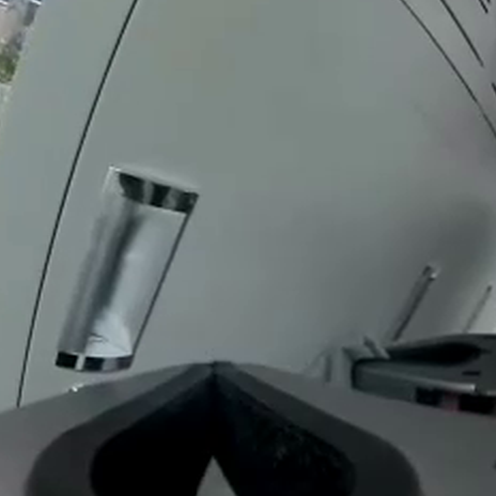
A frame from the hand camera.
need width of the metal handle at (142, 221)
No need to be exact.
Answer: 38 mm.
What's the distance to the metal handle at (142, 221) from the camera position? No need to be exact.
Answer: 139 mm.
